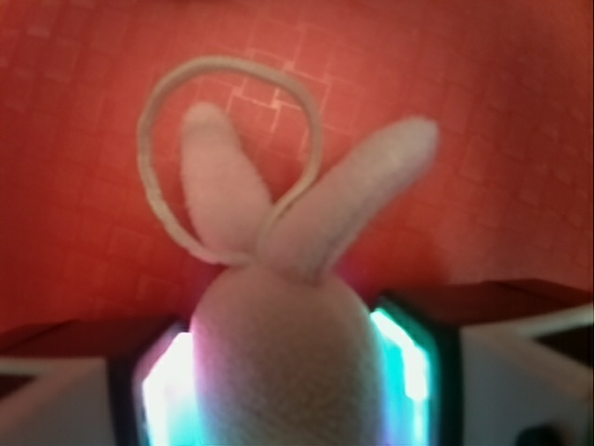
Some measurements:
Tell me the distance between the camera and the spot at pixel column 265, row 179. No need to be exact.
3 inches.
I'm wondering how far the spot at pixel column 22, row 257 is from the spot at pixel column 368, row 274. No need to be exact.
3 inches.
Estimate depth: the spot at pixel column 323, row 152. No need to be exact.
3 inches.
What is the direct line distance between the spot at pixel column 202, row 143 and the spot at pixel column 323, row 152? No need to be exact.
1 inch.
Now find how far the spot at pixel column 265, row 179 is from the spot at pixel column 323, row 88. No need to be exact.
1 inch.
